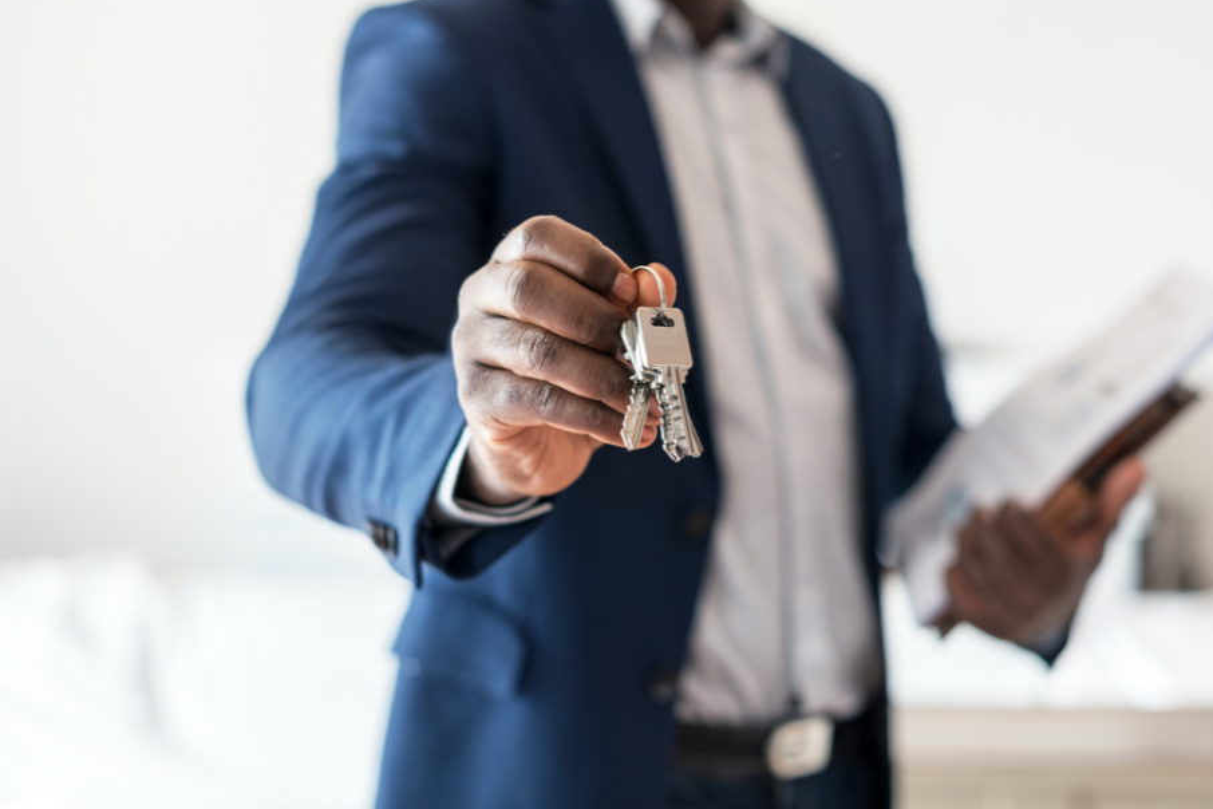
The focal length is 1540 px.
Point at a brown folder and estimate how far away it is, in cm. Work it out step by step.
Location: (1097, 469)
Opposite edges: (943, 634), (1184, 387)
Apparent size = √((1184 - 943)² + (634 - 387)²) = 345 px
Actual size ≈ 23.0 cm
Distance = focal length · actual size / apparent size = 1540 · 23.0 / 345 = 102.7 cm
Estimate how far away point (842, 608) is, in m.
1.005
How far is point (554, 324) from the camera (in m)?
0.503
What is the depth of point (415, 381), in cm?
63.2
